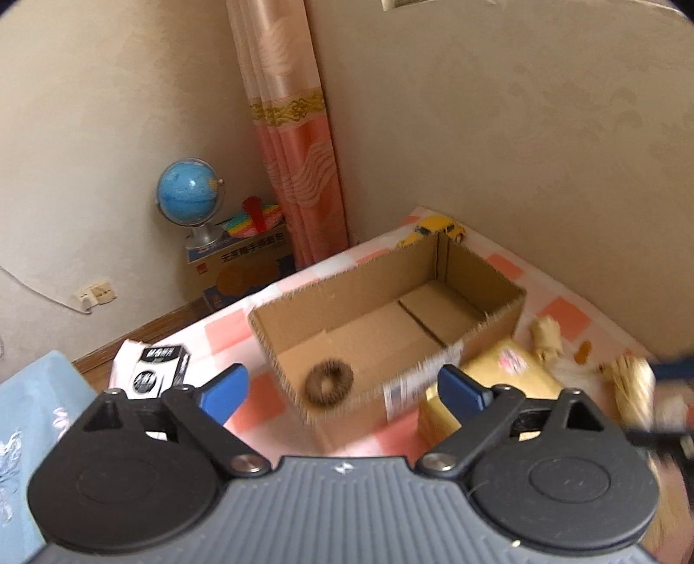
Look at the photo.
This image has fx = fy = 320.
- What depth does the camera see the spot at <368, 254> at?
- 46.5 cm
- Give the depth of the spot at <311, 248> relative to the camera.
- 88.3 cm
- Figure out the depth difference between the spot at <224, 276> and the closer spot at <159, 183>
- 15.6 cm
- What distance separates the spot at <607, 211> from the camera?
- 25.6 cm
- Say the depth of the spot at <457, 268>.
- 34.8 cm
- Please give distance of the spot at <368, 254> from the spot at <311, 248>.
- 44.1 cm
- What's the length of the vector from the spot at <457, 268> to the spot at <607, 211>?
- 19.4 cm
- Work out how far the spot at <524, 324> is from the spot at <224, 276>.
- 88.1 cm
